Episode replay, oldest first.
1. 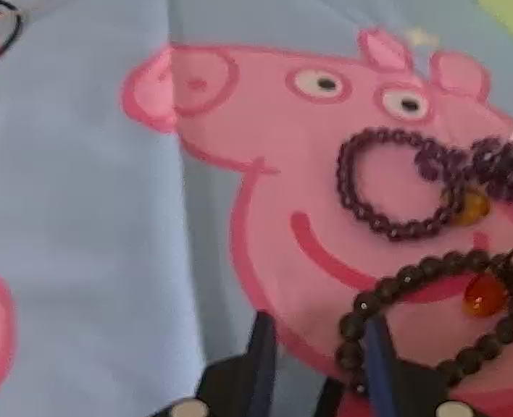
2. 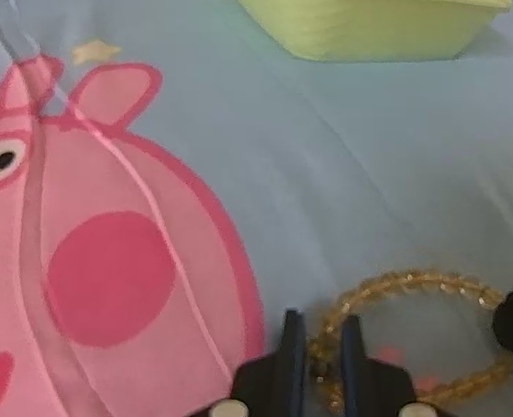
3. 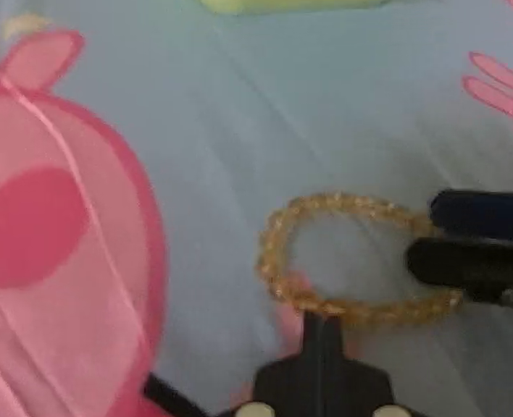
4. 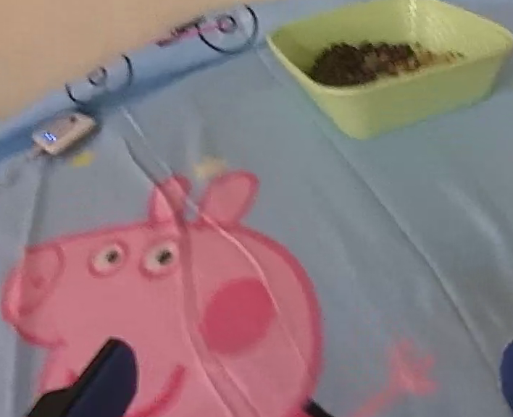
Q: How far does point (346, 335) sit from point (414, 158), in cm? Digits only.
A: 14.1
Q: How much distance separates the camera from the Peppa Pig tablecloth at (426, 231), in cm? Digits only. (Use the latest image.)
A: 24.5
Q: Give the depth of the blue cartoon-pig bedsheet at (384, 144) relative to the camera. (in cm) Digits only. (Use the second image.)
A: 19.2
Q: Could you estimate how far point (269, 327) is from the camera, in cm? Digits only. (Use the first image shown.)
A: 11.0
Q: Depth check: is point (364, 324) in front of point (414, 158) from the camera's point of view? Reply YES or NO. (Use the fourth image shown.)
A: YES
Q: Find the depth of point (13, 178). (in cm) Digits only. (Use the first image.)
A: 17.0
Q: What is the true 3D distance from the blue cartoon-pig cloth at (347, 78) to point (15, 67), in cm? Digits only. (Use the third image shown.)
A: 16.1
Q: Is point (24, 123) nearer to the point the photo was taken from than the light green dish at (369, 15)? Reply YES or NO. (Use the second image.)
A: YES
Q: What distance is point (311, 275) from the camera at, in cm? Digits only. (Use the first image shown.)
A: 14.9
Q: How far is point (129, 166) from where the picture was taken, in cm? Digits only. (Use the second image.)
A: 16.3
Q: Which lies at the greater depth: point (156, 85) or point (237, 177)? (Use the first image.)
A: point (156, 85)
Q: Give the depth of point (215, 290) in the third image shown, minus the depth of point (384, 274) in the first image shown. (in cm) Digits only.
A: -2.2
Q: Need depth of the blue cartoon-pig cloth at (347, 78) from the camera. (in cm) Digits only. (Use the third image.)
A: 20.9
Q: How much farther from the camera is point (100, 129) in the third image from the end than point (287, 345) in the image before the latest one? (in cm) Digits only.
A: 5.5
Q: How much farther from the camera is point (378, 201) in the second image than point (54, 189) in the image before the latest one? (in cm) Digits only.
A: 2.4
